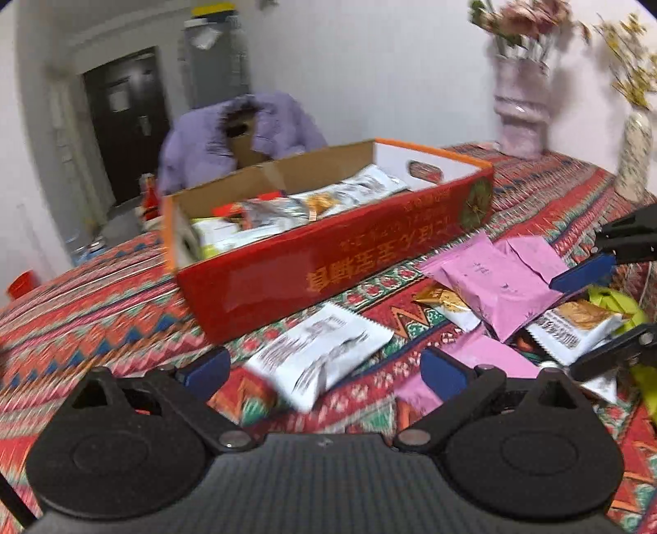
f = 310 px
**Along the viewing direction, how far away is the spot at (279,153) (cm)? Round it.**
Approx. 102 cm.

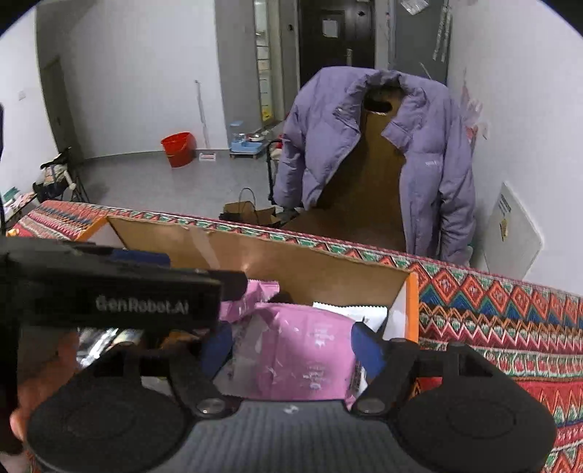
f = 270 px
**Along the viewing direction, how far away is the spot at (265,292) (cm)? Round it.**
Approx. 22 cm.

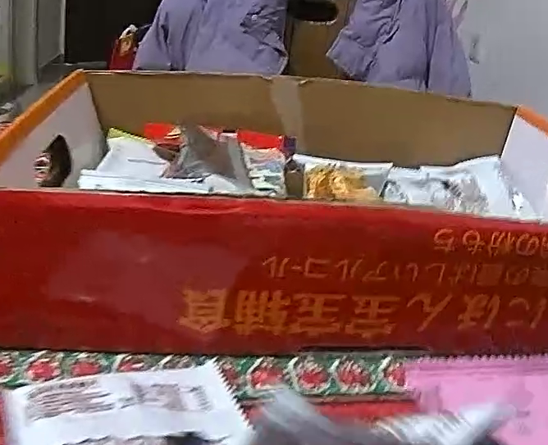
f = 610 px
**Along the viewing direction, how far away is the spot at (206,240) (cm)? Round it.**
Approx. 22 cm.

